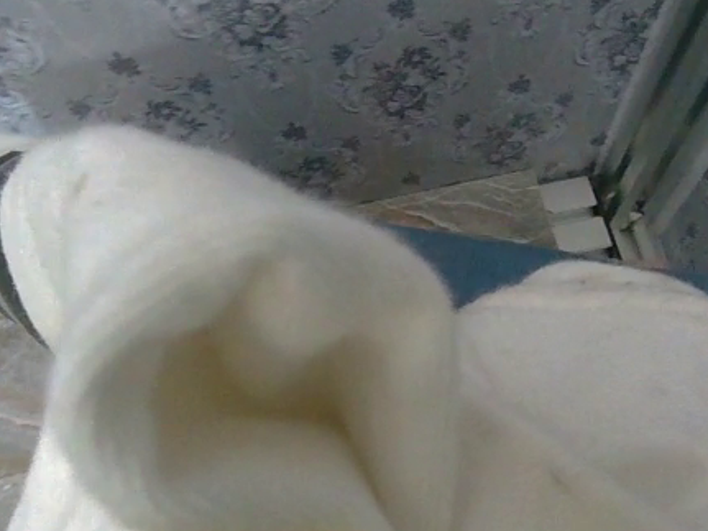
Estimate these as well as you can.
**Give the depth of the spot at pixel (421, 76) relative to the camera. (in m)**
0.305

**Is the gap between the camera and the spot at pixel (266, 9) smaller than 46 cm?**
Yes

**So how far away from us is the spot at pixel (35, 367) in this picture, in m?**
0.377

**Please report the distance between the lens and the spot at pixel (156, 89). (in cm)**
28.5

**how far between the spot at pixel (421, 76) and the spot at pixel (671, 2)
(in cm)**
11.6

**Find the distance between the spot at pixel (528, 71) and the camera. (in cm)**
31.5

